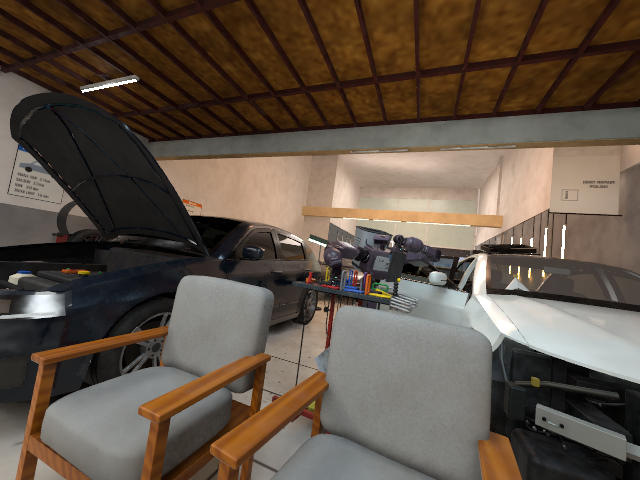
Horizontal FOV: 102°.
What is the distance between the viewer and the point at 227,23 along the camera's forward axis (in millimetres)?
2483

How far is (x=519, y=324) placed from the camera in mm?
1606

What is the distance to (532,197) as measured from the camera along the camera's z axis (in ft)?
23.462

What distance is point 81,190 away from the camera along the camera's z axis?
8.162 ft

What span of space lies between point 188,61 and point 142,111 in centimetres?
191.3

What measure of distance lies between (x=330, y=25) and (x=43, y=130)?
255.3 centimetres

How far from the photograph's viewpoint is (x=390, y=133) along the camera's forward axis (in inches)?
146.03

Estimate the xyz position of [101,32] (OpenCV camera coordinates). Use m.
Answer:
(-2.266, -2.152, 2.708)

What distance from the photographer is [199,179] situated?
274.75 inches

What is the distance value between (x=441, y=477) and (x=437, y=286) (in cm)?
193.5

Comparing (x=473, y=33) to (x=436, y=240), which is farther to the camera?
(x=436, y=240)

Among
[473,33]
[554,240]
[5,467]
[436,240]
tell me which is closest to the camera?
[5,467]

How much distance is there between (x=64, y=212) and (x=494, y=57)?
235.31 inches

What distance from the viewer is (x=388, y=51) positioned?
2565 millimetres

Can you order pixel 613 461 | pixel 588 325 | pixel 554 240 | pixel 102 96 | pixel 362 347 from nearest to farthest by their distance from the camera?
pixel 362 347, pixel 613 461, pixel 588 325, pixel 102 96, pixel 554 240

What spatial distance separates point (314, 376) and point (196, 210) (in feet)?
22.530

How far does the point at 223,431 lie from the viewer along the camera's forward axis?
1.100 m

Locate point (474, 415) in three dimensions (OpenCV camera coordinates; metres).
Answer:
(0.482, 0.548, 0.815)

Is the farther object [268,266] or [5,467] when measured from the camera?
[268,266]

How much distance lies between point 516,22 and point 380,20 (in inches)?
42.91

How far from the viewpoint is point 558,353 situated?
130.7cm

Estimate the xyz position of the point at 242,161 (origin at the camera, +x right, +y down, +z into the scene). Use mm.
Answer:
(-2521, -2553, 8492)

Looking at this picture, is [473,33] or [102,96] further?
[102,96]
